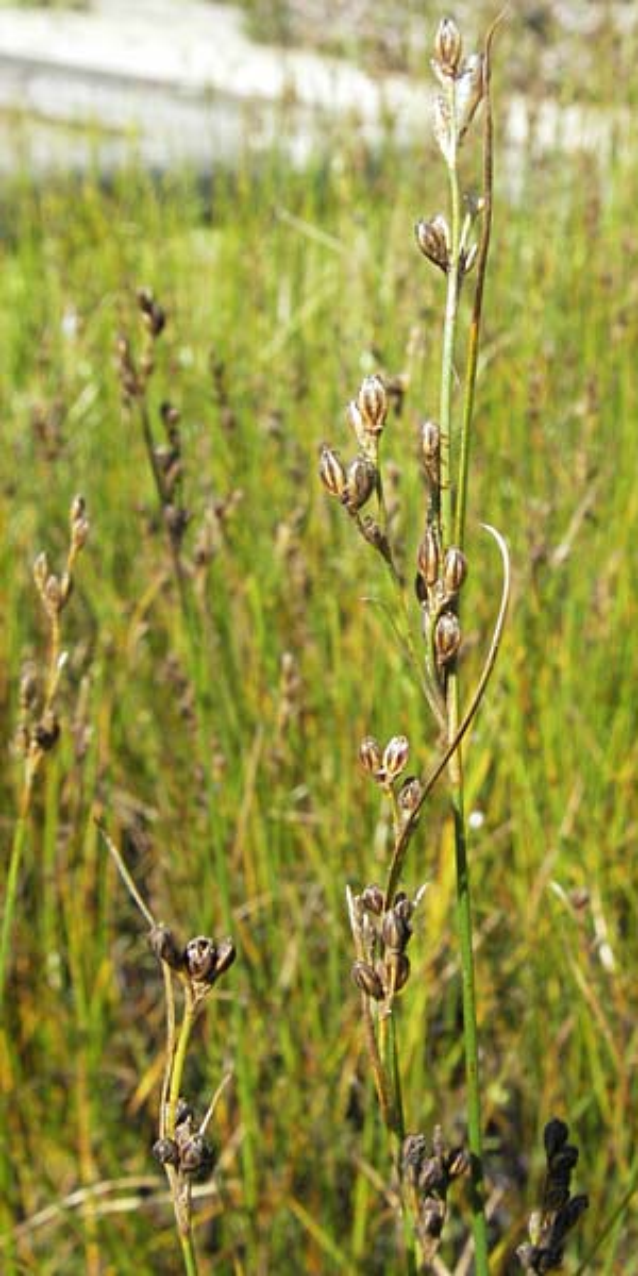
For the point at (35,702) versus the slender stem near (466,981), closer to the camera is the slender stem near (466,981).
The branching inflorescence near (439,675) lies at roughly 14.7 centimeters from the camera.
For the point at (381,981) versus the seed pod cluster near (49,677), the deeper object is the seed pod cluster near (49,677).
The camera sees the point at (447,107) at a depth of 14.9 centimeters.
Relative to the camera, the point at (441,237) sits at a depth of 14.9 centimeters.
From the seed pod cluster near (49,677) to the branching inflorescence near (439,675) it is 4.2 centimeters.
